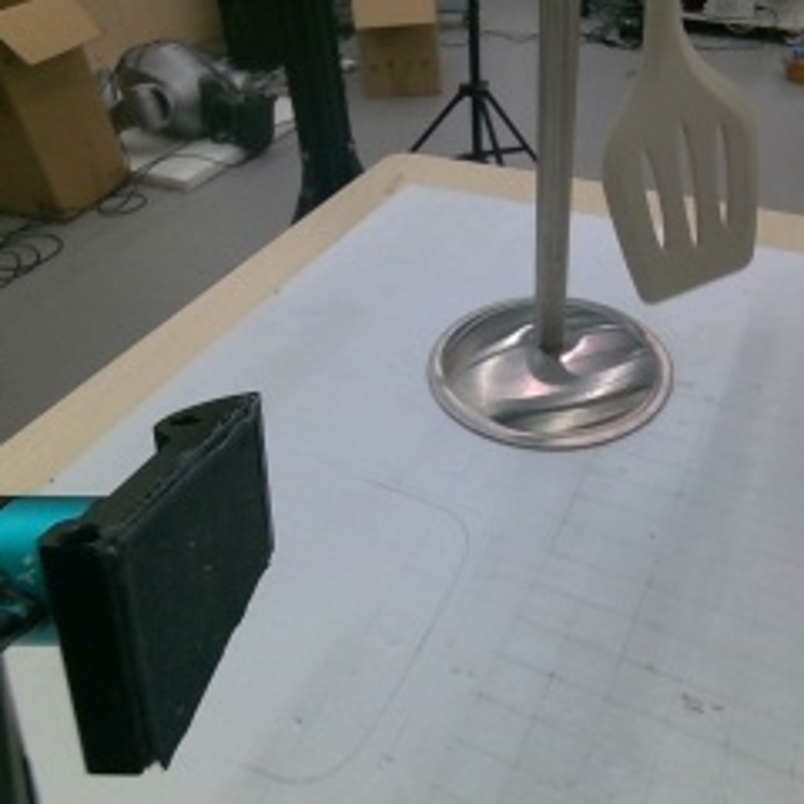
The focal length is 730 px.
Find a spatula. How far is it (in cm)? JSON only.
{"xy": [681, 142], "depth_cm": 34.5}
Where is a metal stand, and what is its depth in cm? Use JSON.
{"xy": [474, 92], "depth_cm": 169.6}
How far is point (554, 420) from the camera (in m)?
0.409
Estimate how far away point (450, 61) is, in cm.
290.4
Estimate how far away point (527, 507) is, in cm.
36.7
